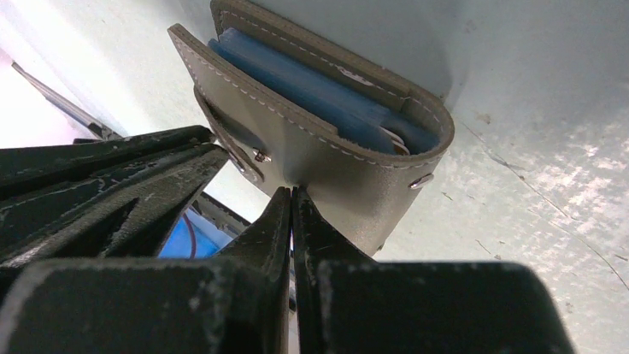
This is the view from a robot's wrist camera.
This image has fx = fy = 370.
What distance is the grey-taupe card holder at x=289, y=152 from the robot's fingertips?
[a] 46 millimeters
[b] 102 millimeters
a

